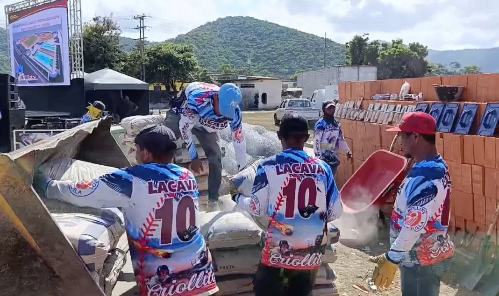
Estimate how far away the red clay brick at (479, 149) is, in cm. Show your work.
Edge pixels: (478, 135), (479, 165)
Real size ~ 29.5 cm
Size in pixels = sqrt((479 - 478)**2 + (165 - 135)**2) = 30 px
Focal length ~ 470 px
Depth = focal length * real size / size in pixels = 470 * 29.5 / 30 = 462.2 cm
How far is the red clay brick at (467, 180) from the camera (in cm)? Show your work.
Edge pixels: (466, 164), (467, 192)
Real size ~ 29.9 cm
Size in pixels = sqrt((467 - 466)**2 + (192 - 164)**2) = 28 px
Depth = focal length * real size / size in pixels = 470 * 29.9 / 28 = 501.9 cm
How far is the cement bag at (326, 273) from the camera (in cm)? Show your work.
Edge pixels: (315, 278), (336, 278)
Real size ~ 14.6 cm
Size in pixels = 336 - 315 = 21 px
Depth = focal length * real size / size in pixels = 470 * 14.6 / 21 = 326.8 cm
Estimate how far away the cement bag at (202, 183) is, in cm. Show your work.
Edge pixels: (201, 175), (201, 191)
Real size ~ 18.5 cm
Size in pixels = 191 - 175 = 16 px
Depth = focal length * real size / size in pixels = 470 * 18.5 / 16 = 543.4 cm
